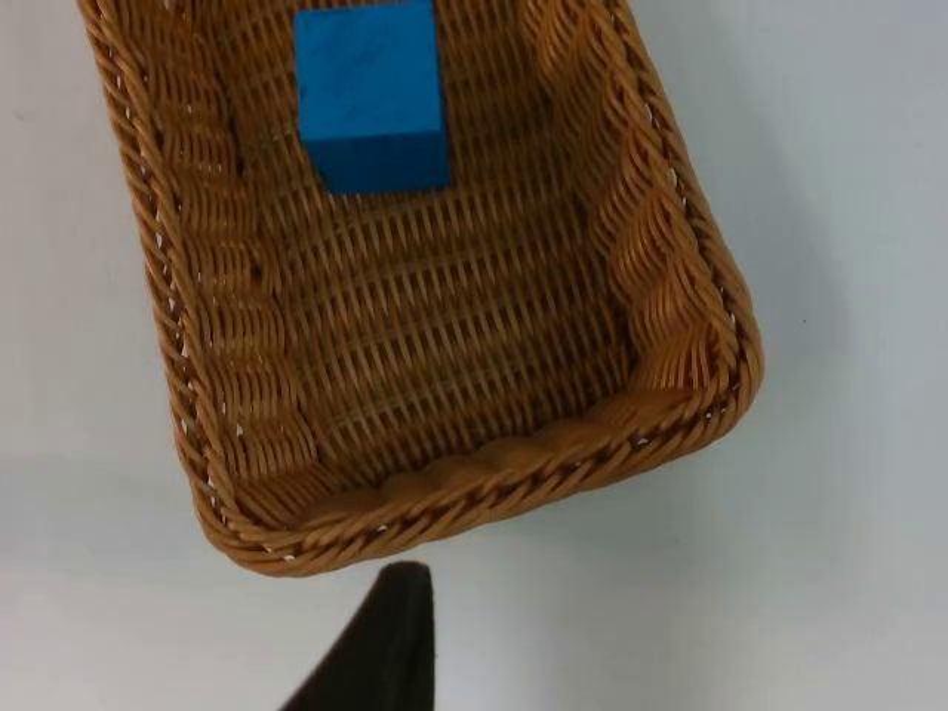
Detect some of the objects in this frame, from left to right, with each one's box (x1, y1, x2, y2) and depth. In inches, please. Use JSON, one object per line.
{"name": "brown wicker basket", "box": [80, 0, 763, 575], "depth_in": 13.9}
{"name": "blue cube", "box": [295, 0, 450, 194], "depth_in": 12.4}

